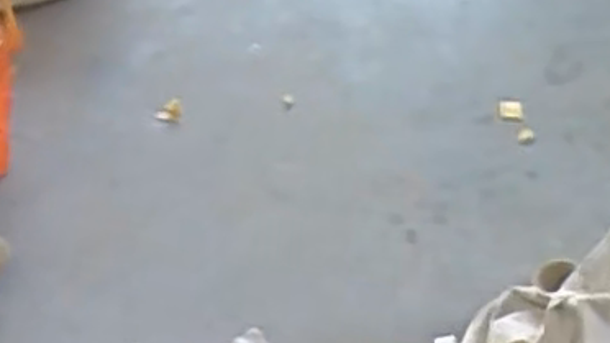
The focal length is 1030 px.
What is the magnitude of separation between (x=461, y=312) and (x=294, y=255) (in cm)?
19.1

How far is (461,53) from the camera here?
4.438 feet

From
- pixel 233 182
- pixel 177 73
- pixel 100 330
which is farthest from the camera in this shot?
pixel 177 73

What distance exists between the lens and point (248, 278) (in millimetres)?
1096

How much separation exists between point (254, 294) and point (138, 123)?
0.295m

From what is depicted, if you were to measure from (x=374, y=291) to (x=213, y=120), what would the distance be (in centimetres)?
30.8

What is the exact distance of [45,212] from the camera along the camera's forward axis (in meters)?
1.152

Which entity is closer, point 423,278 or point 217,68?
point 423,278

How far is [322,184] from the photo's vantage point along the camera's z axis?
3.907ft

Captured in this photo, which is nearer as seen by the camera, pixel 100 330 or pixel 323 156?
pixel 100 330

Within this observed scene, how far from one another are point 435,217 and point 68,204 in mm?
413

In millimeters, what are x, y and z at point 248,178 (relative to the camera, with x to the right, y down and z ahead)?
(-65, 8, 1189)

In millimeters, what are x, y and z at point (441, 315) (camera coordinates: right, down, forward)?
(137, 145, 1048)

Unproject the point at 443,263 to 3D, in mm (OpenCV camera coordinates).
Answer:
(146, 97, 1101)

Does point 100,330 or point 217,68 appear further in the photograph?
point 217,68

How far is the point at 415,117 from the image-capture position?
49.84 inches

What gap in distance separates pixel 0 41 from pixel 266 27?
0.363 metres

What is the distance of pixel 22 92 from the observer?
1274 millimetres

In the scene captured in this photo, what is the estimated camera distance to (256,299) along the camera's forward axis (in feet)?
3.530

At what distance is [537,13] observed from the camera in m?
1.501

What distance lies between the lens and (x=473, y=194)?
3.849 feet

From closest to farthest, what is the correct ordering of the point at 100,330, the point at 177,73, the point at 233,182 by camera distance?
the point at 100,330, the point at 233,182, the point at 177,73

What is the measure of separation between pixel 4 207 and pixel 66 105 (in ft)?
0.603
